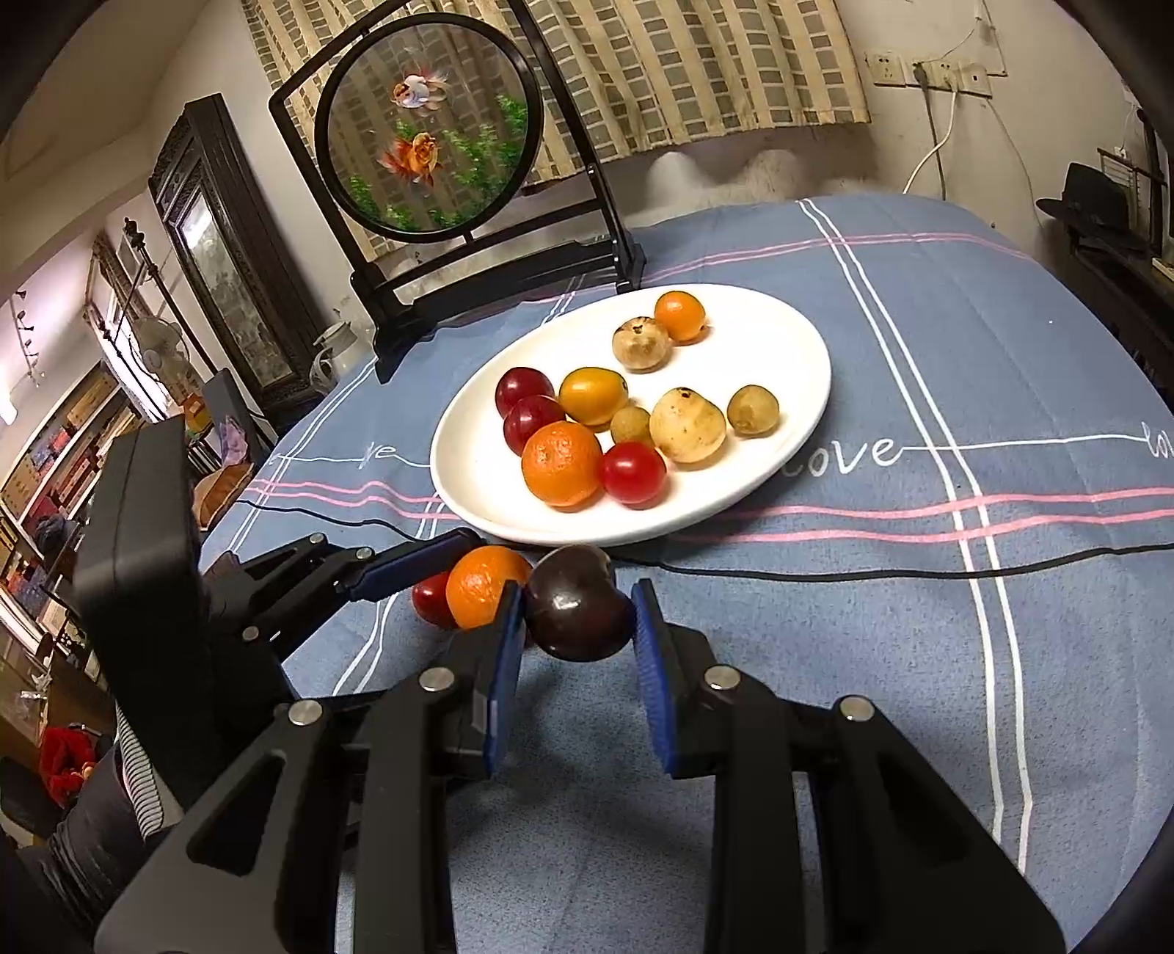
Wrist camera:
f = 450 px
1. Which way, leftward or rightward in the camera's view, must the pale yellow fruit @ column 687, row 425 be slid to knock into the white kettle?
leftward
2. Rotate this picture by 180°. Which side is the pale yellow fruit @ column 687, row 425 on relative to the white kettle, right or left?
left
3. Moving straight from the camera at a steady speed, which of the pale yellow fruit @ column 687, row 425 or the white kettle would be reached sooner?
the pale yellow fruit
